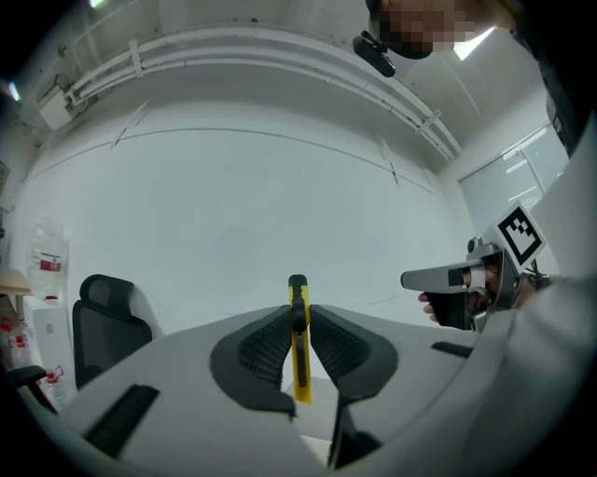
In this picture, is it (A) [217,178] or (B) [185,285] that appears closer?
(B) [185,285]

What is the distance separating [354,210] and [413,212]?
730mm

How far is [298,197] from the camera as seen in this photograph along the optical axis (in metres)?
0.760

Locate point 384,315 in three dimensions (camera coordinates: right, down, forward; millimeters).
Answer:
(524, 475, 716)

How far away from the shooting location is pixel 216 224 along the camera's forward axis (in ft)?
1.961

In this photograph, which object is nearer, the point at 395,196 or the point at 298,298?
the point at 298,298

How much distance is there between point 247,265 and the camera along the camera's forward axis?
1.942 feet

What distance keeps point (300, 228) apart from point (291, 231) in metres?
0.052

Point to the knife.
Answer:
(298, 374)

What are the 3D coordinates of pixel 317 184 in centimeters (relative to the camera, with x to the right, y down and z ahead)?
(11.4, -32.3, 82.0)

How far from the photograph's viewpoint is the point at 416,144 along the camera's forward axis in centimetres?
160.7

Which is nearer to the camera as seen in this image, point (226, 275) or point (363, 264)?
point (226, 275)

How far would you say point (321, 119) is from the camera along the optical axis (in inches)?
42.47

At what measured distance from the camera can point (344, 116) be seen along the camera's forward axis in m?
1.240

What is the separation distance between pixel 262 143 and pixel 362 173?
2.496 ft

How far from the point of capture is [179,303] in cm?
46.1

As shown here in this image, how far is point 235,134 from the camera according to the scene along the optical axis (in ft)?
2.493

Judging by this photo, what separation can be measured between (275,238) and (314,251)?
0.206 m
